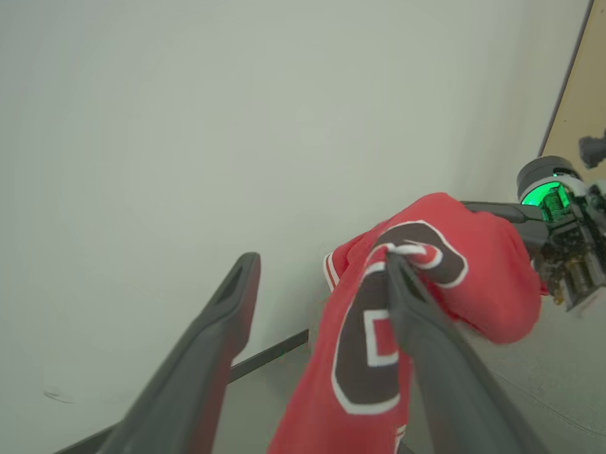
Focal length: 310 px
Relative to the camera, pixel (37,222) sits at a depth of 40.3 cm.
Checking pixel (493,289) against pixel (460,104), the one with less depth is pixel (493,289).
The 3D distance between pixel (145,28) and pixel (521,367) comes to 67.3 cm.
As far as I can tell, pixel (311,115) is 60.7 cm from the camera.
Of pixel (48,375) and pixel (145,28), the one farther from the camera is pixel (48,375).
